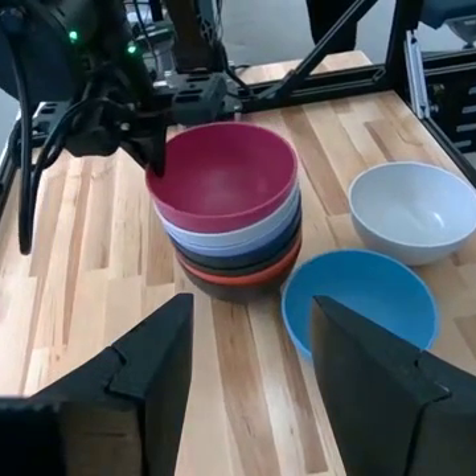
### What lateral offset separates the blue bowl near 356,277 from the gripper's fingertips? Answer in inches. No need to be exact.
right: 6 inches

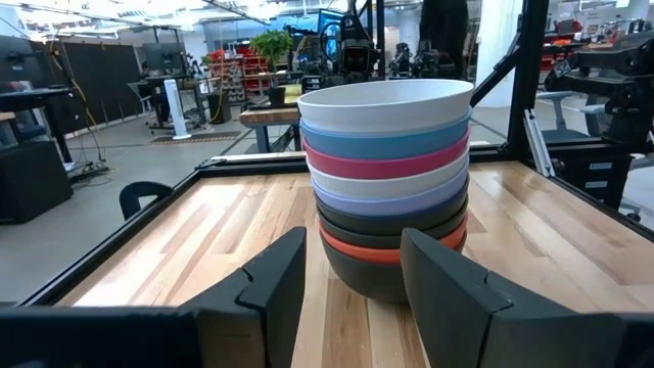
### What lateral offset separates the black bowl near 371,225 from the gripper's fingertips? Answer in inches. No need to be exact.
right: 1 inch

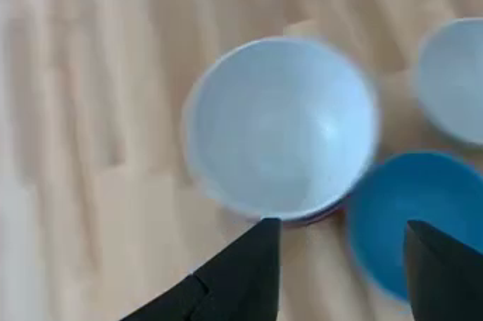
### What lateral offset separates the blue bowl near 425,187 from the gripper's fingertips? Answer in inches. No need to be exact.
right: 4 inches

